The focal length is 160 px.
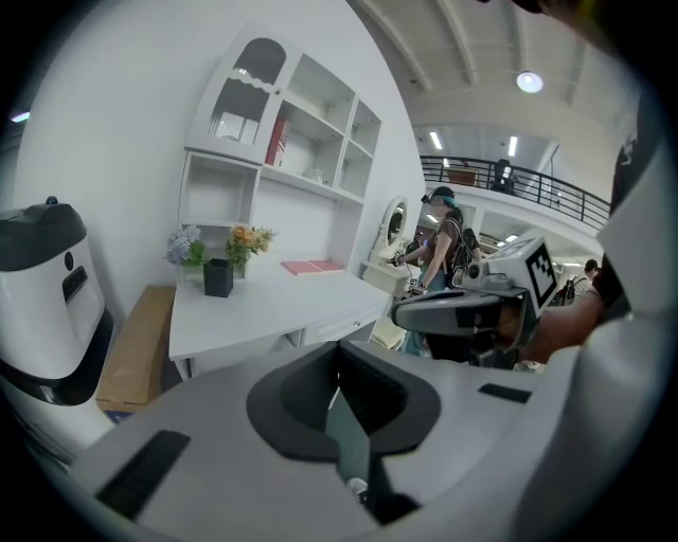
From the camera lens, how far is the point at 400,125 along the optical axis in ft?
4.604

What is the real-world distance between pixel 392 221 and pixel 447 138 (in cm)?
361.8

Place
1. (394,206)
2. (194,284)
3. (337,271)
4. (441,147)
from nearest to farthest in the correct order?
(194,284)
(337,271)
(394,206)
(441,147)

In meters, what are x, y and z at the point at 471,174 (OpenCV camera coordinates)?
(3.675, -2.557, 3.230)

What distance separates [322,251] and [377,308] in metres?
0.623

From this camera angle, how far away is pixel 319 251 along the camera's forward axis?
1243 millimetres

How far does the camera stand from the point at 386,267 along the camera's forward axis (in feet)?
5.503

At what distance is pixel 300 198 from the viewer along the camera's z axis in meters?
0.977

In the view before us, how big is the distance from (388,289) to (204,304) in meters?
1.447

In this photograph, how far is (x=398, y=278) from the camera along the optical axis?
1470 millimetres

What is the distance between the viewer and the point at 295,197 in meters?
0.951

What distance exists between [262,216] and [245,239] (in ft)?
1.510

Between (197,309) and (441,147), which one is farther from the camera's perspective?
(441,147)

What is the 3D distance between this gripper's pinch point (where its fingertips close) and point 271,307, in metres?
0.520

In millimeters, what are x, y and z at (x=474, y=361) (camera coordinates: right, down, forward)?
(152, 105, 130)

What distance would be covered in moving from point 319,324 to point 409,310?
488 mm

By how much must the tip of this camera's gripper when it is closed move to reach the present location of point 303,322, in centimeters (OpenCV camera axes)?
(-12.4, 13.5, 41.3)

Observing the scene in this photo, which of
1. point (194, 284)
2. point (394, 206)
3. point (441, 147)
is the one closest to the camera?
point (194, 284)

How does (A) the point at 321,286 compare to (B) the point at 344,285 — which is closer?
(A) the point at 321,286

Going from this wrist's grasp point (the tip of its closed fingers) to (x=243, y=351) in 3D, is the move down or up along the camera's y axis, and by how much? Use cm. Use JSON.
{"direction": "down", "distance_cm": 25.5}

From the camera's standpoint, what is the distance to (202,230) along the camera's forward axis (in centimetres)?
65.2

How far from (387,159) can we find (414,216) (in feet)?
3.993

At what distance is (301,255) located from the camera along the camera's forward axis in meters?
1.135

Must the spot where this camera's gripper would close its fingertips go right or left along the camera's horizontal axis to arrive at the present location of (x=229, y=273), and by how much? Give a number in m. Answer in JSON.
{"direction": "left", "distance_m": 0.410}

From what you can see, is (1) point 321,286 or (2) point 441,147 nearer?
(1) point 321,286

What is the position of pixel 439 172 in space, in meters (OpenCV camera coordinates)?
(2.942, -2.770, 3.771)

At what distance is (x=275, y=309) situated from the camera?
547mm
